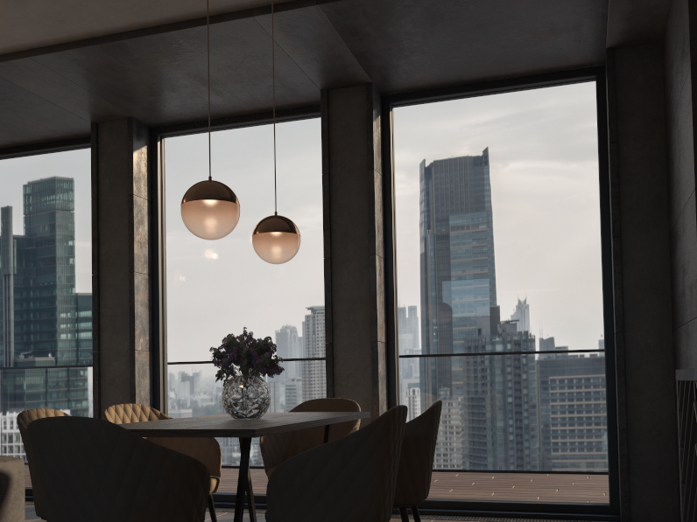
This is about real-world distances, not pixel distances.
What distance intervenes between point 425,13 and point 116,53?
193cm

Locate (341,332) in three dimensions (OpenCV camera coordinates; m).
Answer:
(-0.05, 0.50, 5.39)

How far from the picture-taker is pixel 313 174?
592cm

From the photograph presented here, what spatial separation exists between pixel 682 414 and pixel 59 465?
8.61 ft

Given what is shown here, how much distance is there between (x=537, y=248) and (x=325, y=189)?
1.52 meters

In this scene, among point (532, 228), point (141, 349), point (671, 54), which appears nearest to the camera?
point (671, 54)

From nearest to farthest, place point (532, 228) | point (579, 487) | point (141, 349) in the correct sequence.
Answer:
1. point (579, 487)
2. point (532, 228)
3. point (141, 349)

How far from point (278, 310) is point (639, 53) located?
2.99 m

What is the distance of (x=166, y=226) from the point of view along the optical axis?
20.4ft

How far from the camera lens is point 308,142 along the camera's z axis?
19.6 ft

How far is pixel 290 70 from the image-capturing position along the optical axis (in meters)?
5.32

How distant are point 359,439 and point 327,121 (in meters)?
3.43

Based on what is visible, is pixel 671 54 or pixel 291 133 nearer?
pixel 671 54

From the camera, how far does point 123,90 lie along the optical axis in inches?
220

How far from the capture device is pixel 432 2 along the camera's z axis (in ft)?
14.7

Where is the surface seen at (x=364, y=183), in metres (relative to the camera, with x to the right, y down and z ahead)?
(0.11, -0.54, 5.50)

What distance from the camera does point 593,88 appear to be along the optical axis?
17.7ft

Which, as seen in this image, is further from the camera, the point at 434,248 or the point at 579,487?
the point at 434,248

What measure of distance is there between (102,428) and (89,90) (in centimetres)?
388

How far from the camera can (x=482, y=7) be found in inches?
179

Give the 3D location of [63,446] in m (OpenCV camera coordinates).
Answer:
(-0.87, 0.56, 2.30)

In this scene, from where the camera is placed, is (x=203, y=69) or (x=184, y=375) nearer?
(x=203, y=69)

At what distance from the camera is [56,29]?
4.76m
